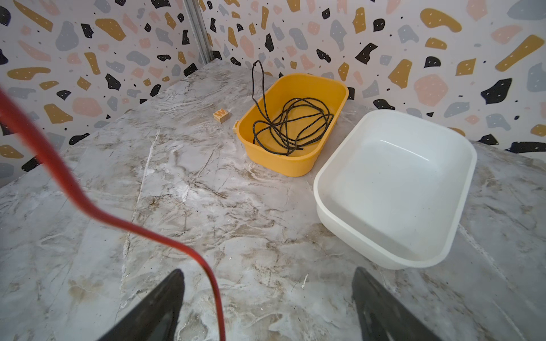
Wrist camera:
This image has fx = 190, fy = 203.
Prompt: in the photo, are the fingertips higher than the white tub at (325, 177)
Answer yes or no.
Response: No.

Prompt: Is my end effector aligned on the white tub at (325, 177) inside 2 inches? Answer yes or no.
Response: no

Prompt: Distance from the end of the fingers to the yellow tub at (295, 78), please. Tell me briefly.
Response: Something like 17.7 inches.

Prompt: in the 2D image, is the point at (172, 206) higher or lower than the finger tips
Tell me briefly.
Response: In the 2D image, the point at (172, 206) appears higher than the finger tips.

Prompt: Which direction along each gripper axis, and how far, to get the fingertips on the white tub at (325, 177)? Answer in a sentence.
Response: It's 3.5 inches right, 2.2 inches down and 7.7 inches forward.

